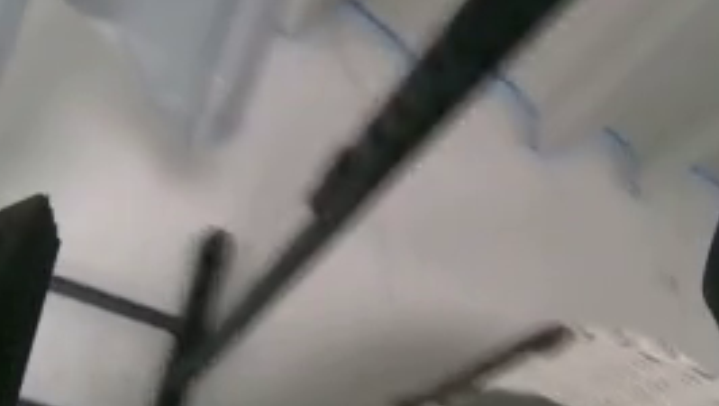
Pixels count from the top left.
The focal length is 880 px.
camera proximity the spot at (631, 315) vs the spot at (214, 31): the spot at (214, 31)
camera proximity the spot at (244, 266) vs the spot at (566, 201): the spot at (244, 266)
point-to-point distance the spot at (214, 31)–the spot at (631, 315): 84.3 centimetres
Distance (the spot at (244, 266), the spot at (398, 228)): 23.3 centimetres
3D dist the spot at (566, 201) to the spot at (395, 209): 29.5 centimetres
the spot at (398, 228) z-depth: 117.3 centimetres
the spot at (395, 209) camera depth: 118.9 centimetres
